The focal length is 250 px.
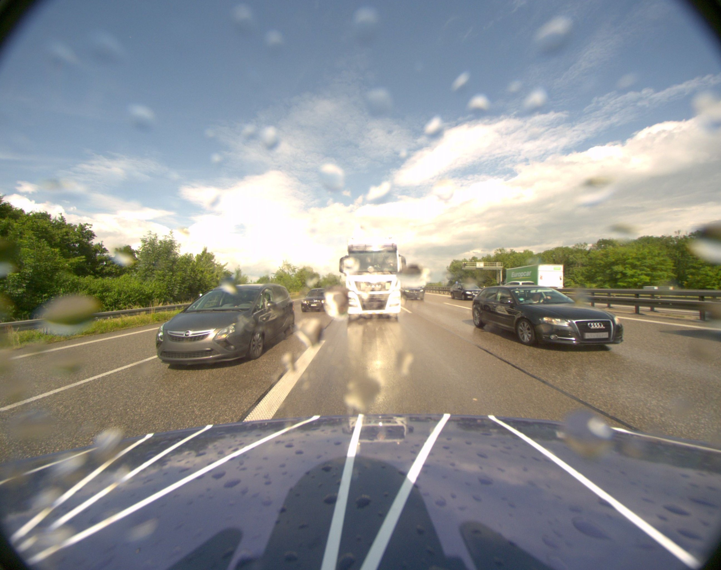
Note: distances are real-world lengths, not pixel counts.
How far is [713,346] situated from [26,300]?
22.6 meters

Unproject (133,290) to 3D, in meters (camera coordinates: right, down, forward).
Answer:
(-13.04, 0.17, 14.49)

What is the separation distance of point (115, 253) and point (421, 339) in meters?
31.8

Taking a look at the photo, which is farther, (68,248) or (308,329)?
(68,248)

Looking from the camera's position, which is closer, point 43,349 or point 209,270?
point 43,349

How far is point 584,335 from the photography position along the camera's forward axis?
17.8 ft

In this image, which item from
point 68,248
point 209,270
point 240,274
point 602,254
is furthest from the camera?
point 602,254

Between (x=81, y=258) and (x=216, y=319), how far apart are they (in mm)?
19341

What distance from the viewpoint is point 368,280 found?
1159cm

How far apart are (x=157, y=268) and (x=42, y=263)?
522 centimetres

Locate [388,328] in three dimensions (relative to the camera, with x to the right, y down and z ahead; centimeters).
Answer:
(98, 150, 928)

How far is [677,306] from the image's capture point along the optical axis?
8.88 metres

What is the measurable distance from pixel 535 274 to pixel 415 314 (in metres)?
21.6

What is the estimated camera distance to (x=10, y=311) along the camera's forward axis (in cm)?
934

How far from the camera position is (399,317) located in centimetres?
1217

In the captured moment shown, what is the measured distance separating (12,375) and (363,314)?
30.7 ft

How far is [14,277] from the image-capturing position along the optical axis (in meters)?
9.75

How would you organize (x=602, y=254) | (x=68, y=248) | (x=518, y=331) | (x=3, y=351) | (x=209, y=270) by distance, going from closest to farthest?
(x=518, y=331) < (x=3, y=351) < (x=68, y=248) < (x=209, y=270) < (x=602, y=254)

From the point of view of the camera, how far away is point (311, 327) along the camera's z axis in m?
10.3

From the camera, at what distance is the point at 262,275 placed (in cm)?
4091

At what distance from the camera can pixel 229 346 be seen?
4.70 meters

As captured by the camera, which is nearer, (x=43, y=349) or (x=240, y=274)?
(x=43, y=349)

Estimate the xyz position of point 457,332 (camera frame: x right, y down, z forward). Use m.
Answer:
(3.13, 1.46, 8.32)
